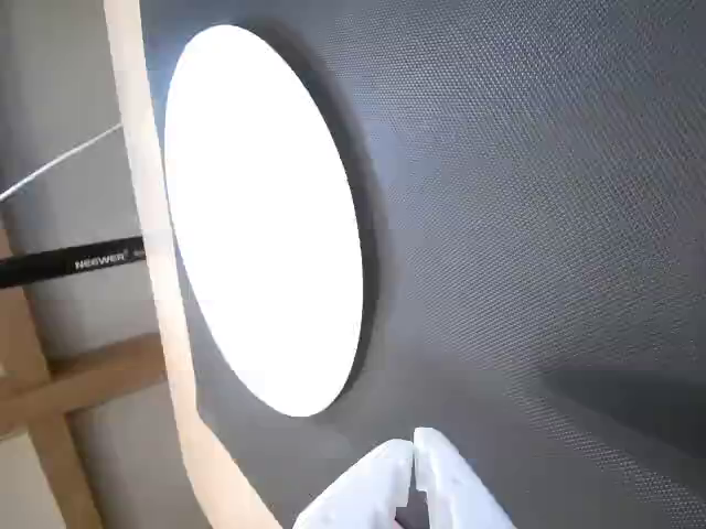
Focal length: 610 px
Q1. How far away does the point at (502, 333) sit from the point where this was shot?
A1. about 5.9 in

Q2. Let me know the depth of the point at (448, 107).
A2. about 5.5 in

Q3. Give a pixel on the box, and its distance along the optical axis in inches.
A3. I can't find the box in this picture.

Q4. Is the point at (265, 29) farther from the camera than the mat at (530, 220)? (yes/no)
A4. yes

